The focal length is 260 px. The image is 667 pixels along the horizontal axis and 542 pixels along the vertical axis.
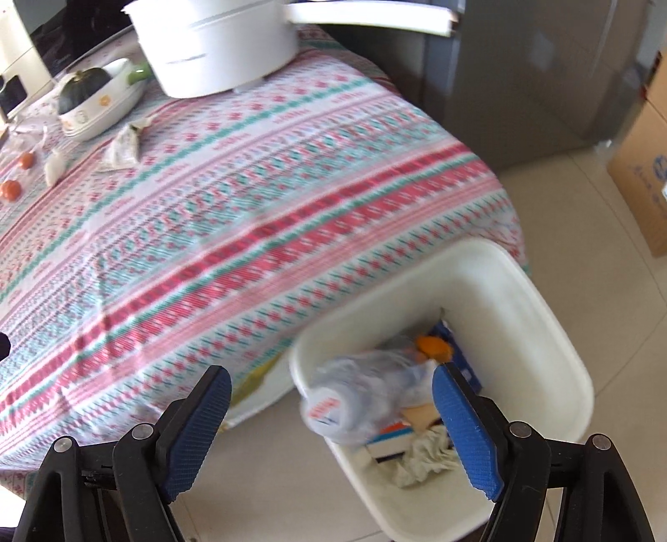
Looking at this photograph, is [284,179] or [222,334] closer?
[222,334]

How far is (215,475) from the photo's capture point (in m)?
0.389

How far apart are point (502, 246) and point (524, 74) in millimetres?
369

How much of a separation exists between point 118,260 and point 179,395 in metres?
0.146

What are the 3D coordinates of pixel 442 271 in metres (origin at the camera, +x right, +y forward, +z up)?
(0.106, 0.275, 0.006)

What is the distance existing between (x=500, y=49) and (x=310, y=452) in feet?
2.278

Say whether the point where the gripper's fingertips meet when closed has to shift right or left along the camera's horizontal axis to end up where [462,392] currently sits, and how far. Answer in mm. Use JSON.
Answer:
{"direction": "right", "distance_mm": 43}

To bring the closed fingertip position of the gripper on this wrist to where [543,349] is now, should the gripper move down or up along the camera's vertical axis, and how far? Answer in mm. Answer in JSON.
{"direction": "down", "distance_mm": 35}

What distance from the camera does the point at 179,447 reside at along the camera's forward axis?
6.2 cm

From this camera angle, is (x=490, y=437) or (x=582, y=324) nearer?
(x=490, y=437)

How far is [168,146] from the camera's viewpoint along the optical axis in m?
0.299

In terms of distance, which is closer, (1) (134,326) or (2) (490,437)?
(2) (490,437)

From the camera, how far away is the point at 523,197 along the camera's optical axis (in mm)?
531

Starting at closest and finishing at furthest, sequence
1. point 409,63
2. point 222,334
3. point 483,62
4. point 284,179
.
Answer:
point 222,334 → point 284,179 → point 483,62 → point 409,63

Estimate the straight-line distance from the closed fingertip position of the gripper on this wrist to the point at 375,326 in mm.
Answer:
180

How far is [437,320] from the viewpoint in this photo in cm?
39.1

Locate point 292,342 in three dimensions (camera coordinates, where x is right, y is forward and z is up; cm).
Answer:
(-3.3, 23.3, -5.3)

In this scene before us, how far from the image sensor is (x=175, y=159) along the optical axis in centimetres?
28.3

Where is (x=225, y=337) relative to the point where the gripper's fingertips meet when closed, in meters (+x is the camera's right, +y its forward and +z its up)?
(-0.076, 0.061, -0.005)

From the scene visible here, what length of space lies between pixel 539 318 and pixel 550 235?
39.4cm

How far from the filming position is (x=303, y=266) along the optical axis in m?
0.208

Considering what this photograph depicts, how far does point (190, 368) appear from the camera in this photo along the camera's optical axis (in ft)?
0.608

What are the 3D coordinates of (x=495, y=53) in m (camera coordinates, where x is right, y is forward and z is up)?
(0.241, 0.295, 0.334)

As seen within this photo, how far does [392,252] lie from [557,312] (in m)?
0.438

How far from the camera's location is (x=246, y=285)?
0.673 ft

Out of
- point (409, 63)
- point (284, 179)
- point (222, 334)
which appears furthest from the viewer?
point (409, 63)

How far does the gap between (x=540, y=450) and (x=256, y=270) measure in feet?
0.655
